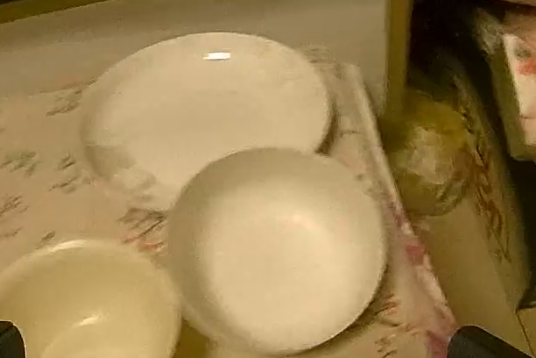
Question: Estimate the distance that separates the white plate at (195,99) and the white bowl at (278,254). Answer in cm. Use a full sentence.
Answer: In the real scene, the white plate at (195,99) and the white bowl at (278,254) are separated by 16.2 centimeters, point to point.

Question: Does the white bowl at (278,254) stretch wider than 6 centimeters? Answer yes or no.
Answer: yes

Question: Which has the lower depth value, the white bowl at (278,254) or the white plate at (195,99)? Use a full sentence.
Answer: Of the white bowl at (278,254) and the white plate at (195,99), the shallower in depth is the white bowl.

